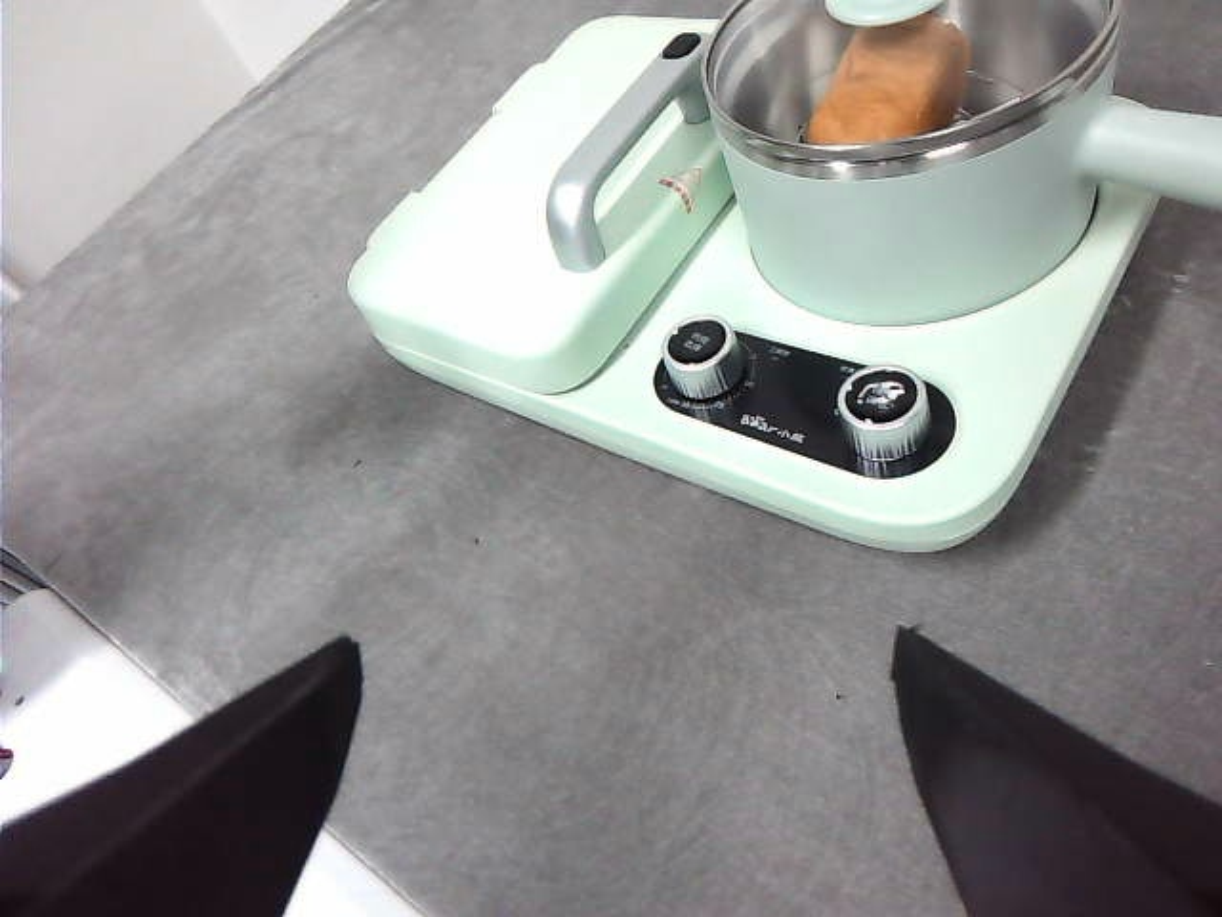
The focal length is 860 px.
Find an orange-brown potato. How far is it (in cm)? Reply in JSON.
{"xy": [902, 75], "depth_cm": 34.1}
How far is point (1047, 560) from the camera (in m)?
0.35
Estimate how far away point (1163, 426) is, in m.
0.37
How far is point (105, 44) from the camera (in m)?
1.32
